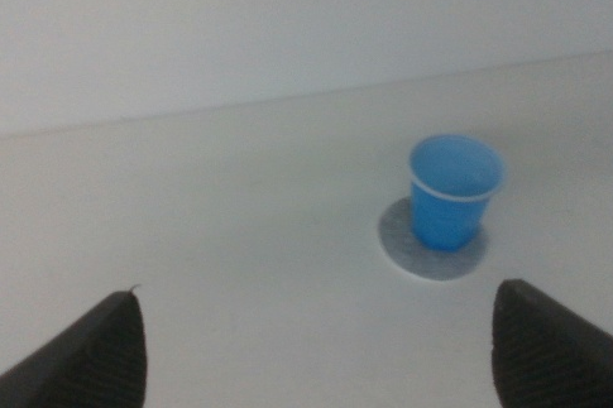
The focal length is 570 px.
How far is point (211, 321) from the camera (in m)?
0.423
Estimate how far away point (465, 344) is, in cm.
40.1
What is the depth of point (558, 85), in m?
0.605
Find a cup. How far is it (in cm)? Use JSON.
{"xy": [454, 191], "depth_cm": 43.8}
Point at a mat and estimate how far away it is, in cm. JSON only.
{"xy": [432, 264], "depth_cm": 44.7}
